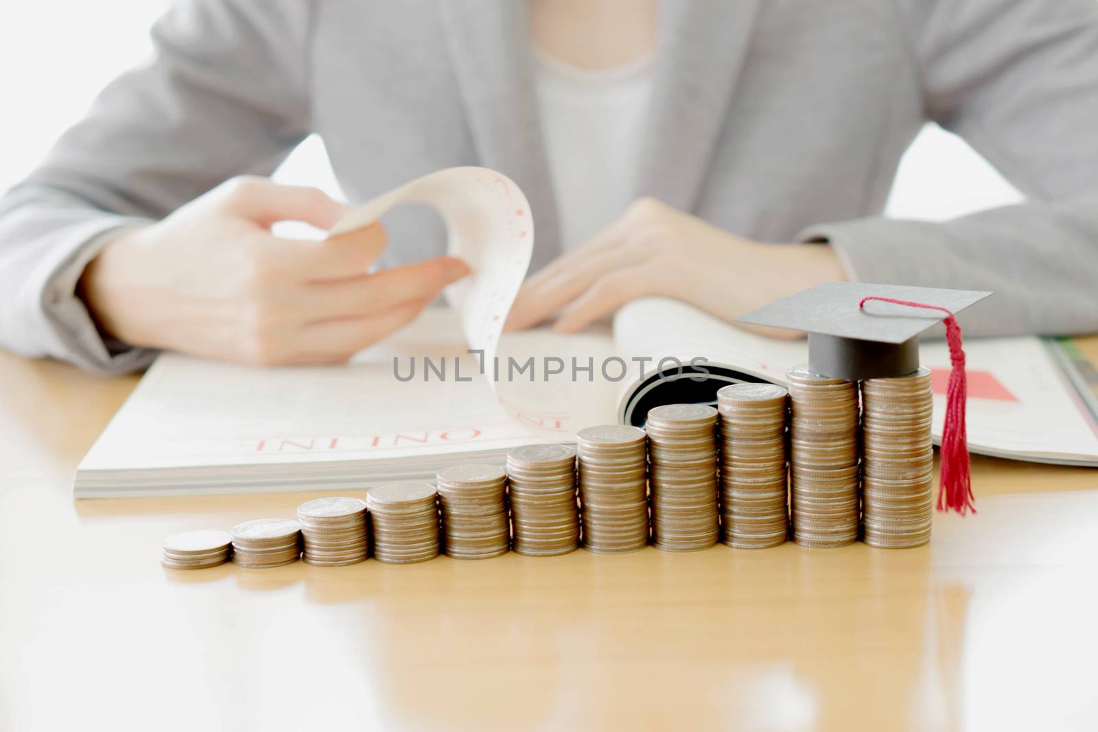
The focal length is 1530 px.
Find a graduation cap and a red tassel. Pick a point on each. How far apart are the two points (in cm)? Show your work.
Graduation cap: pixel (884, 348), depth: about 51.2 cm
Red tassel: pixel (954, 422), depth: about 53.1 cm
Difference across the image: about 3.8 cm
Depth difference = 53.1 - 51.2 = 1.9 cm
Total distance = sqrt(difference across the image^2 + depth difference^2) = sqrt(3.8^2 + 1.9^2) = 4.2 cm
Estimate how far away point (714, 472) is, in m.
0.529
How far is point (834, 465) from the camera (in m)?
0.521
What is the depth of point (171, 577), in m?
0.525
